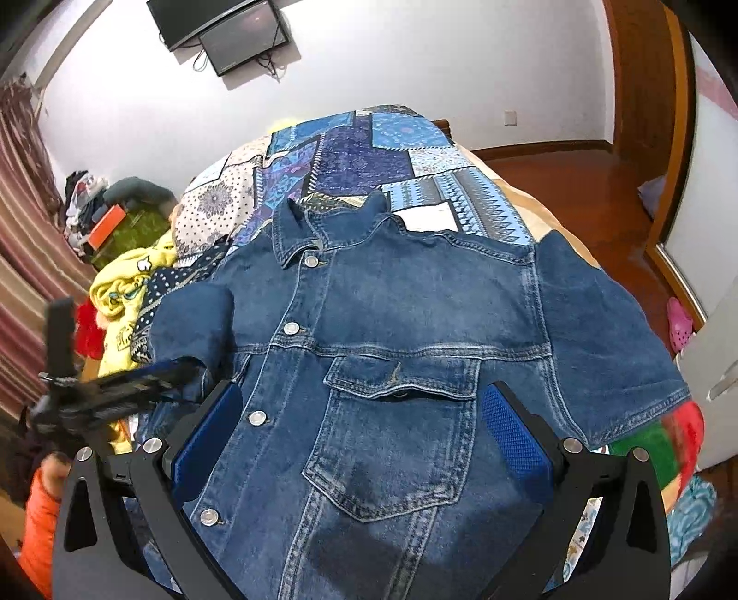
Query: Depth of the spot at pixel (264, 521) from the viewer? Round it. Answer in a sentence.
Result: The spot at pixel (264, 521) lies at roughly 15 centimeters from the camera.
Query: Locate a blue patchwork cover and estimate the distance from the camera (centimetres).
Result: (369, 151), 59 centimeters
Query: Could you figure out which of the blue denim jacket at (405, 323) and the spot at pixel (121, 283) is farther away? Answer in a sentence.
Result: Checking the blue denim jacket at (405, 323) against the spot at pixel (121, 283), the farther from the camera turns out to be the spot at pixel (121, 283).
Query: does the wooden floor at (553, 171) exceed 210 centimeters in distance from the camera
(Y/N)
Result: N
Query: Does the spot at pixel (163, 197) fall at a range of less than 200 centimeters from the camera? (Y/N)
Result: Y
Query: So how far away from us is the chest pocket in this picture? Round it. Tell me briefly.
Result: The chest pocket sits 20 centimeters from the camera.
